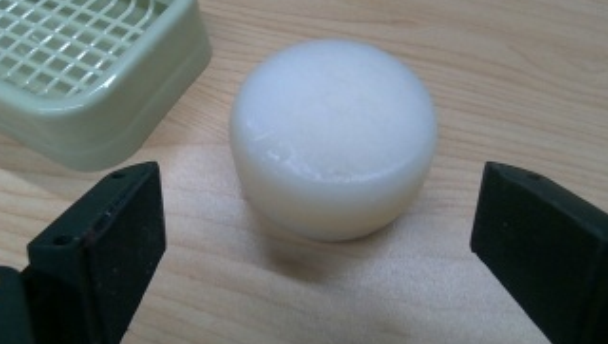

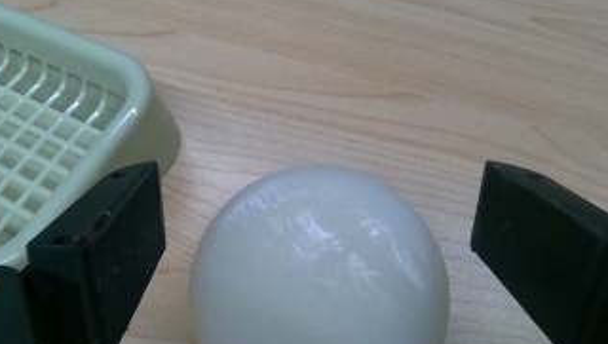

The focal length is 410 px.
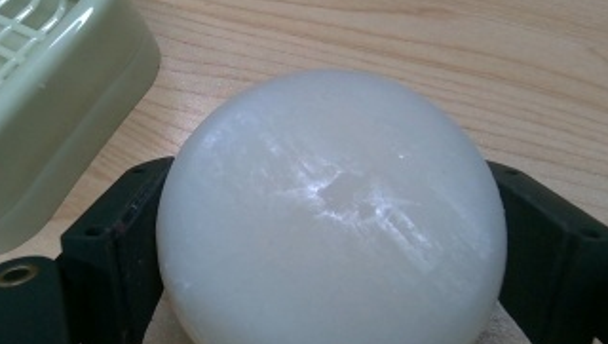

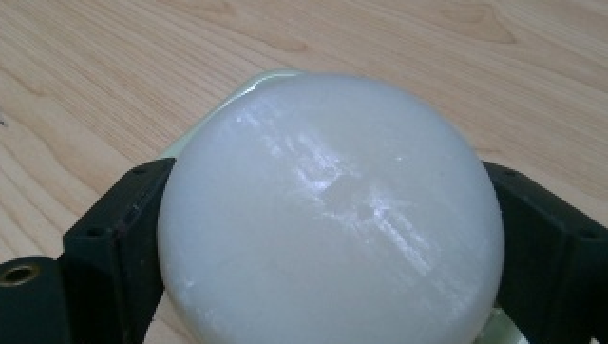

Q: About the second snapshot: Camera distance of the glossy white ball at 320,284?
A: The glossy white ball at 320,284 is at a depth of 9.5 centimetres.
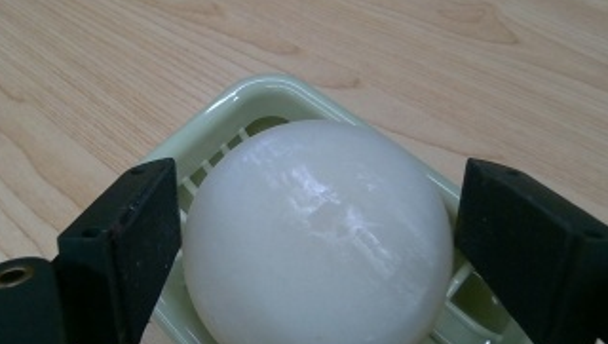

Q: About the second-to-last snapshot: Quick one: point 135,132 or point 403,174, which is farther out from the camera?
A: Between point 403,174 and point 135,132, the more distant from the lens is point 135,132.
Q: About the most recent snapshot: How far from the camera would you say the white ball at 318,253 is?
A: The distance between the lens and the white ball at 318,253 is 9.0 centimetres.
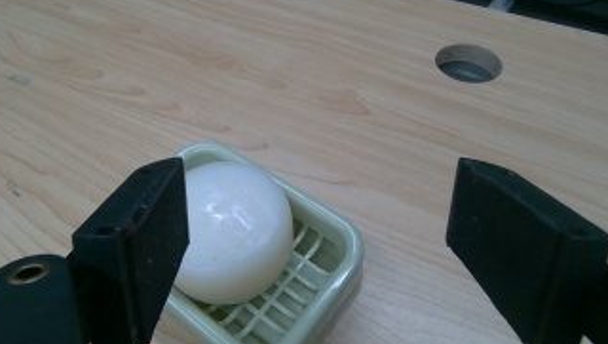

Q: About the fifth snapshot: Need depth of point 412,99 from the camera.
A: Relative to the camera, point 412,99 sits at a depth of 17.8 centimetres.
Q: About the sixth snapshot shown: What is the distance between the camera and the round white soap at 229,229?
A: Measured from the camera, the round white soap at 229,229 is 17.6 centimetres away.
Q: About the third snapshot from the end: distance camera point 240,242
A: The distance between the lens and point 240,242 is 7.1 centimetres.
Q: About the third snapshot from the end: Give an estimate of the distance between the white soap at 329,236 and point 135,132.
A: Point 135,132 lies at a distance from the white soap at 329,236 of about 13.7 centimetres.
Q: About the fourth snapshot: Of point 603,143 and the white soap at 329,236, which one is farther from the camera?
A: From the camera's viewpoint, the farther of the white soap at 329,236 and point 603,143 is point 603,143.
